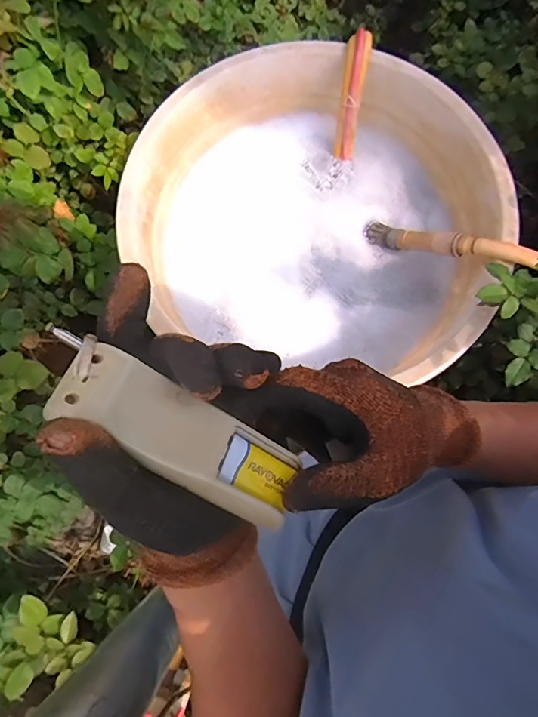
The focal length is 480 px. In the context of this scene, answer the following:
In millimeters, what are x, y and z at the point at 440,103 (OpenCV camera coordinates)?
(355, -529, 988)

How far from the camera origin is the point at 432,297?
1.039 m

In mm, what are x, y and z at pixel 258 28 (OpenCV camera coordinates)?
(-32, -1032, 1485)

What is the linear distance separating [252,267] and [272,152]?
295 millimetres

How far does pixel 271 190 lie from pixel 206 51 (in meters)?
0.562

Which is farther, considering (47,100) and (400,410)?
(47,100)

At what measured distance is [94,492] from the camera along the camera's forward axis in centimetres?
20.1

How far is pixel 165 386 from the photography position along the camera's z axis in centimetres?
22.5

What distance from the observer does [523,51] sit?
134.9cm

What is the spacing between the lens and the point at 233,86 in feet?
3.415

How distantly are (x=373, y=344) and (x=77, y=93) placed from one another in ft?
2.651

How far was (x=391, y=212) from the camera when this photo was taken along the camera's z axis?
3.536 feet

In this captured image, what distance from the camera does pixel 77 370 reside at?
21.1 centimetres

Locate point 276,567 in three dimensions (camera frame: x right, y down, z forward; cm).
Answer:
(0.7, 21.1, 48.1)

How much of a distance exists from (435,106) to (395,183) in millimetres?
167

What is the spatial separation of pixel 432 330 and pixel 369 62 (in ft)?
1.922

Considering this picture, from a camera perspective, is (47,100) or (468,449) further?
(47,100)

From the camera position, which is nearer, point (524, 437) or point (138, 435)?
point (138, 435)

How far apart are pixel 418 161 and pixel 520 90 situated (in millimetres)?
292

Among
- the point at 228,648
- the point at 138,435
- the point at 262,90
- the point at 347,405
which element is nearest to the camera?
the point at 138,435

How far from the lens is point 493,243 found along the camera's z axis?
0.870 meters

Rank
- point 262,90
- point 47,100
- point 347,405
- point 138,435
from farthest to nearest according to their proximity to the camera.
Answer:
1. point 262,90
2. point 47,100
3. point 347,405
4. point 138,435

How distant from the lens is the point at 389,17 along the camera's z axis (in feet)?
5.249
